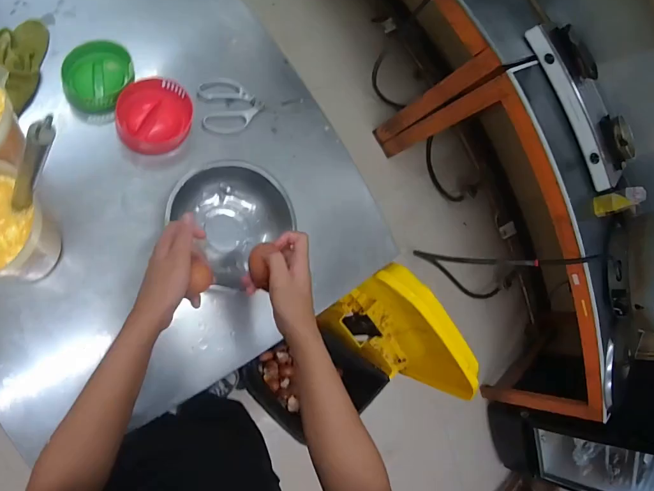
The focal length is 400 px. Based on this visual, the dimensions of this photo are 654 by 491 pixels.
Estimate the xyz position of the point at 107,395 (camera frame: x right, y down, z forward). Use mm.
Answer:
(-211, 149, 324)

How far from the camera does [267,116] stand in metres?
0.684

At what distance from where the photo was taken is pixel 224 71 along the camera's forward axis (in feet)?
2.165

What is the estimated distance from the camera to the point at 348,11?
1.831 metres

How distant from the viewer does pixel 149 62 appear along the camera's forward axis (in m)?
0.598

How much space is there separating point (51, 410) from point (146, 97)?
1.746ft

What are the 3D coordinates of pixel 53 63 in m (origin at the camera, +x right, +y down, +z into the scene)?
(-0.448, -0.341, 0.518)

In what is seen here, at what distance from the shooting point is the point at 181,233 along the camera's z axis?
42.6 centimetres

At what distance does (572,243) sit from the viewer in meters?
1.274

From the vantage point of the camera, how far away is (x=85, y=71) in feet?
1.725

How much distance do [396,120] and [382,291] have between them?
928 millimetres

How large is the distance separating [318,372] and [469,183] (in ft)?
5.961

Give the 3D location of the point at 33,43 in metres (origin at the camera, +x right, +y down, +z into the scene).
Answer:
(-0.476, -0.380, 0.485)

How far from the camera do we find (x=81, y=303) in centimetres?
49.9

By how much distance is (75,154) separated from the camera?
52.6 centimetres

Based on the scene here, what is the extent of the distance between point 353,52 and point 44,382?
6.351 feet

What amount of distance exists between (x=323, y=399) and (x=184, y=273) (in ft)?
0.725
